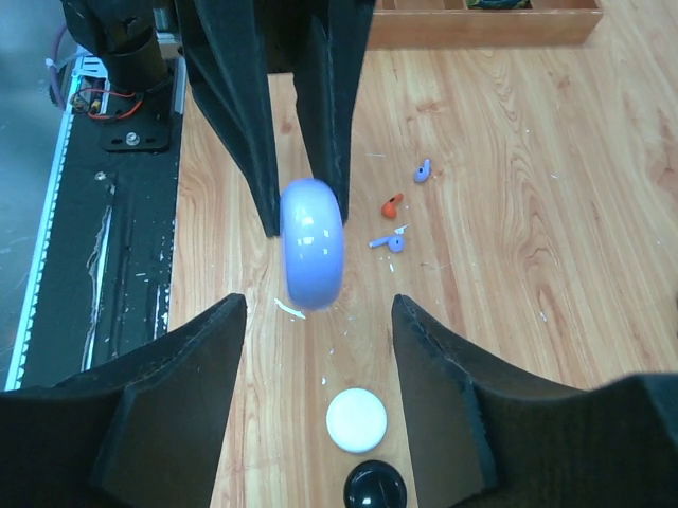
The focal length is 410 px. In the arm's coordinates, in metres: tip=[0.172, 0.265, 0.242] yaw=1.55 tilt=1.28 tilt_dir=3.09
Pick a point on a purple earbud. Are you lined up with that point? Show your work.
Purple earbud: at (422, 174)
Spot straight below the gripper: (318, 305)
Offset right in the image ≈ 0.116 m
Offset up in the image ≈ 0.206 m
Image right, in the arm's axes = (cos(yaw), sin(yaw)) = (cos(1.55), sin(1.55)) = (0.021, 1.000)
Image up, in the arm's axes = (-sin(yaw), cos(yaw)) = (-1.000, 0.021)
Move = offset right × image right + offset up × image up = 0.116 × (0.021, 1.000) + 0.206 × (-1.000, 0.021) = (-0.204, 0.120) m
New position = tip + move = (0.172, 0.265) + (-0.204, 0.120) = (-0.032, 0.385) m
Length of the move = √((-0.204)² + 0.120²) = 0.237 m
Lined up (within 0.02 m)? 0.237 ≥ 0.02, so no
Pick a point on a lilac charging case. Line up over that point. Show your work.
Lilac charging case: at (311, 228)
Spot straight below the gripper: (318, 305)
Offset right in the image ≈ -0.002 m
Offset up in the image ≈ 0.020 m
Image right, in the arm's axes = (cos(yaw), sin(yaw)) = (cos(1.55), sin(1.55)) = (0.021, 1.000)
Image up, in the arm's axes = (-sin(yaw), cos(yaw)) = (-1.000, 0.021)
Move = offset right × image right + offset up × image up = -0.002 × (0.021, 1.000) + 0.020 × (-1.000, 0.021) = (-0.020, -0.002) m
New position = tip + move = (0.172, 0.265) + (-0.020, -0.002) = (0.152, 0.263) m
Length of the move = √((-0.020)² + (-0.002)²) = 0.02010 m
Lined up before the move (within 0.02 m)? 0.02010 ≥ 0.02, so no
